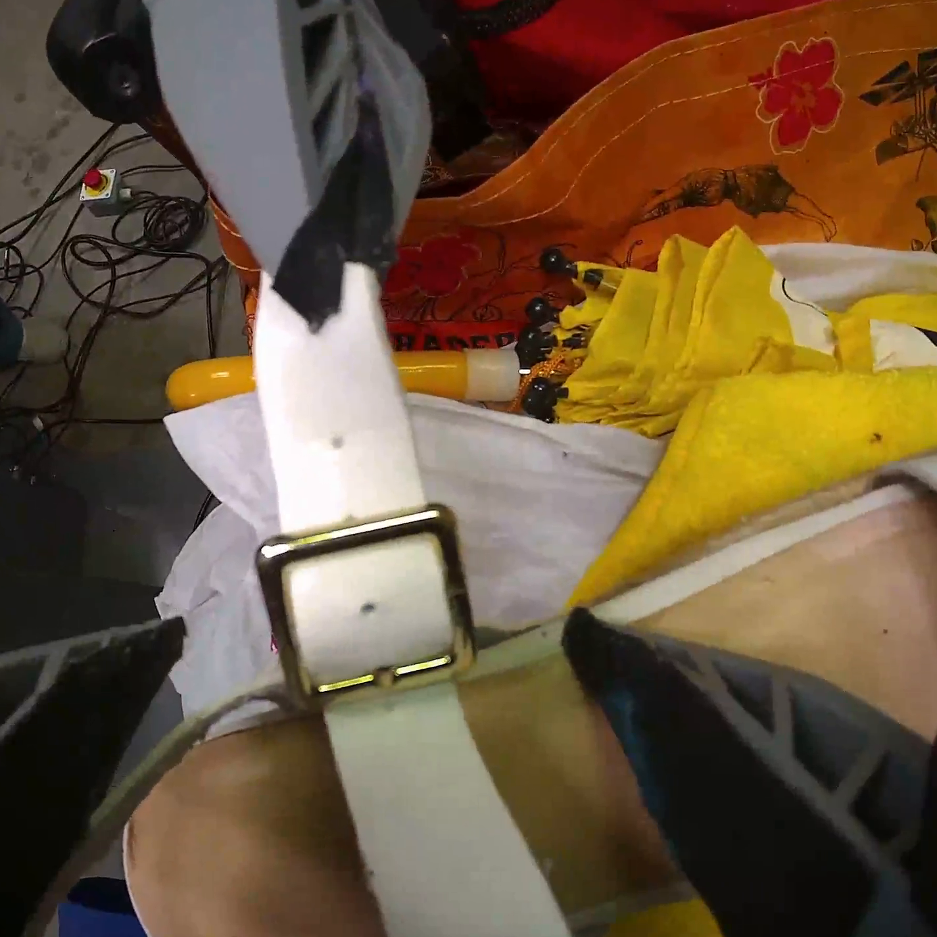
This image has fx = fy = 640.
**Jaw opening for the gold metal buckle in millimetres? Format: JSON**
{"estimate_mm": 29}

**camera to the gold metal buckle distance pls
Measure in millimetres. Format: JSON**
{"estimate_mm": 92}

